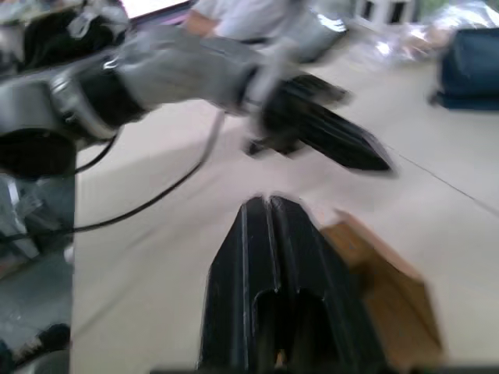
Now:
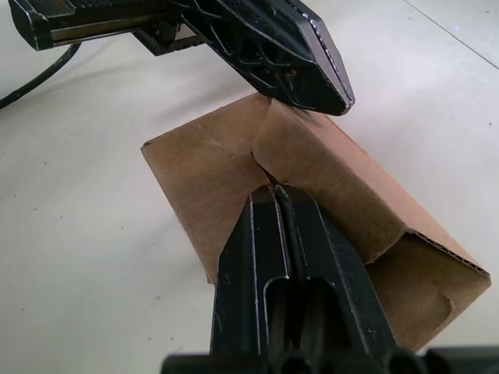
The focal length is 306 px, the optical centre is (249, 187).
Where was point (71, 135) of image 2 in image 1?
[179, 265]
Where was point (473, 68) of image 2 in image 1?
[453, 194]
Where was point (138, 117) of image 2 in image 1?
hidden
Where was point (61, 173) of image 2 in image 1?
[175, 291]
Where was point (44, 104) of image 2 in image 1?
[161, 245]
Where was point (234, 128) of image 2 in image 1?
hidden
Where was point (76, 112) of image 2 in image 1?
[181, 249]
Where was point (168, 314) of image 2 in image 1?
out of view
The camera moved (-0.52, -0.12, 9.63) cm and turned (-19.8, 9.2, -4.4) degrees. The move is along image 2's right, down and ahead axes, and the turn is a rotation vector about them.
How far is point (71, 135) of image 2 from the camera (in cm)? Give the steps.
Same point in image 1: (179, 265)
Lens distortion: small
With the camera's turn undone = (179, 265) rotated by (19.8, -9.2, 4.4) degrees = (125, 151)
Shift in x = 125 - 71 = 54 px
Pixels from centre = 125 - 249 = -124 px
Depth = (focal length × move right - pixels from centre × move ahead) / shift = (306 × (-0.52) - (-124) × 9.63) / 54 = (-159.12 - (-1194.12)) / 54 = 1035 / 54 = 19.2 cm
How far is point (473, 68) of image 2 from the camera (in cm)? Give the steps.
Same point in image 1: (453, 194)
Lens distortion: too large to triangulate
Estimated depth ≈ 21.0 cm
